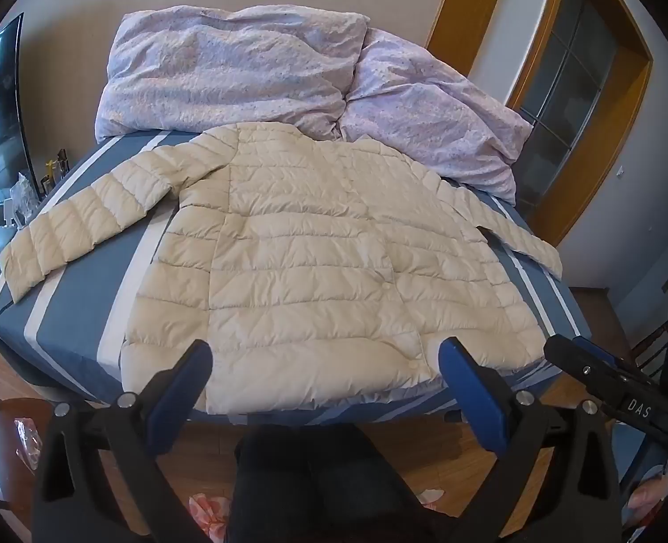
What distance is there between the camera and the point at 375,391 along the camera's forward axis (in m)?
0.214

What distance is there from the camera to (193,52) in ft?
1.288

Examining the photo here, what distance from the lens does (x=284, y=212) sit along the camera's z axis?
0.340 m

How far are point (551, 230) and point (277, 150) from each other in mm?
1758

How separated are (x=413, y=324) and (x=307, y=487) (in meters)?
0.340

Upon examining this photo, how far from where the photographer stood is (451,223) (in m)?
0.455

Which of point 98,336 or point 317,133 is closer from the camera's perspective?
point 98,336

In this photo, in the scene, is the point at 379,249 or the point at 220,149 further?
the point at 220,149

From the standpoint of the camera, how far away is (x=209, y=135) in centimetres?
44.0

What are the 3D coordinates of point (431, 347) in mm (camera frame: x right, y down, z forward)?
(99, 77, 258)

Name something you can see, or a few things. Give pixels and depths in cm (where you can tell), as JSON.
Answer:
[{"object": "lilac duvet", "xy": [239, 65], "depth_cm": 44.4}, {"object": "cream puffer jacket", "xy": [328, 260], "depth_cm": 30.0}, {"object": "blue striped bed", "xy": [71, 326]}]

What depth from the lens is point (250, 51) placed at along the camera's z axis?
42.2 cm

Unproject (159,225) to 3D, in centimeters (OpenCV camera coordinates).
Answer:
(-23.3, -6.1, 30.8)

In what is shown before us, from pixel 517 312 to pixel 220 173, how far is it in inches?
19.98

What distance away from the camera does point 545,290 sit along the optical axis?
464mm

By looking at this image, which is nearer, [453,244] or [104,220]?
[104,220]

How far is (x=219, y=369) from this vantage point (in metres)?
0.203

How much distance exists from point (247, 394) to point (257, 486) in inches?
11.41
